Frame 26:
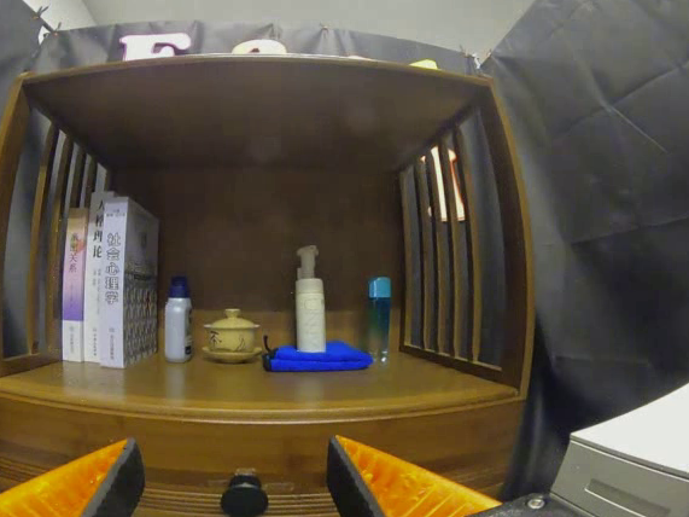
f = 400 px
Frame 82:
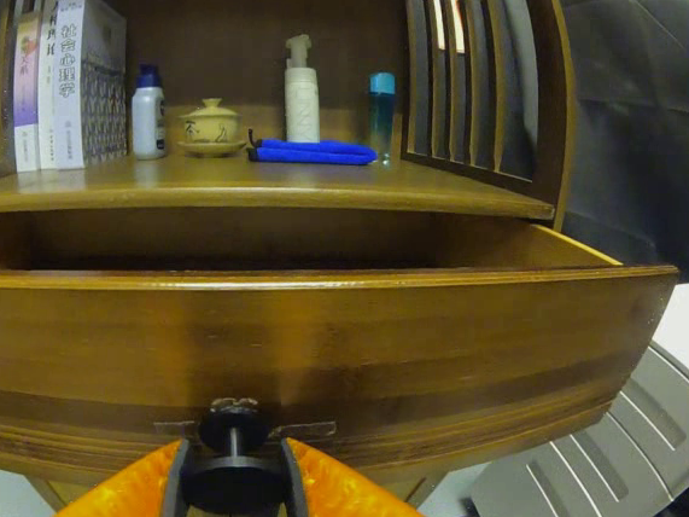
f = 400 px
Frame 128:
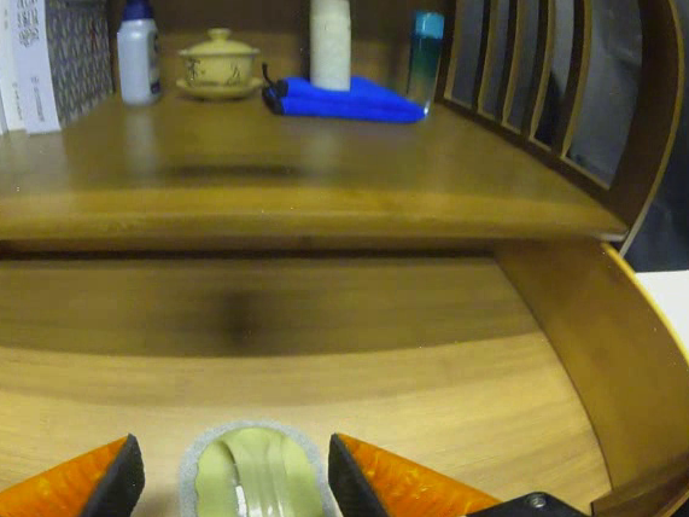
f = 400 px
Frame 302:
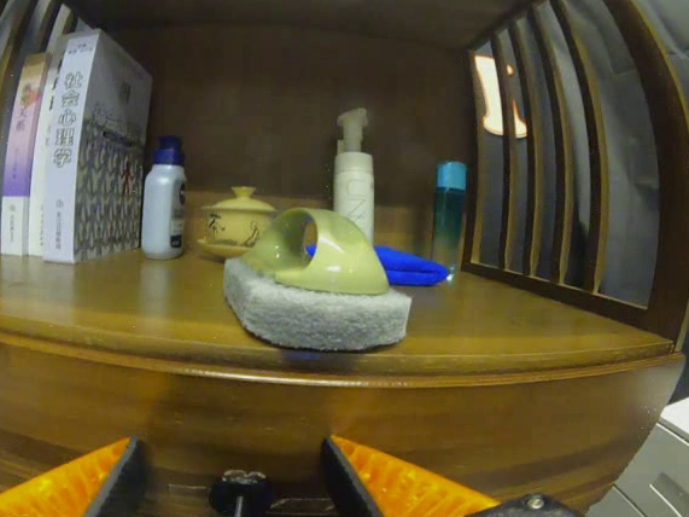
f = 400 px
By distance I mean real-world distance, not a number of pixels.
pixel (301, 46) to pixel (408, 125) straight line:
18.7 cm.
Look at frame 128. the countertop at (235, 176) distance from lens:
19.7 cm.
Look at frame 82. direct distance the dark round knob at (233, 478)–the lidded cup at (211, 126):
42.9 cm.
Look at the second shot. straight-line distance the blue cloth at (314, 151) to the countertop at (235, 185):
20.0 cm.
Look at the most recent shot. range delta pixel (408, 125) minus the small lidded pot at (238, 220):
14.9 cm.
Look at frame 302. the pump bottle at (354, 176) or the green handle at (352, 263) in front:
The green handle.
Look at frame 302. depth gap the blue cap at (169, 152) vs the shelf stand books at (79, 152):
8.2 cm.
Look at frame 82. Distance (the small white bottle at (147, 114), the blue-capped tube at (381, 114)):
29.9 cm.
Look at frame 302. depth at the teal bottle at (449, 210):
42.9 cm.
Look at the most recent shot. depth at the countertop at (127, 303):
17.7 cm.
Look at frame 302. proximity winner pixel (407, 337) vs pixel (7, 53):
Pixel (407, 337).
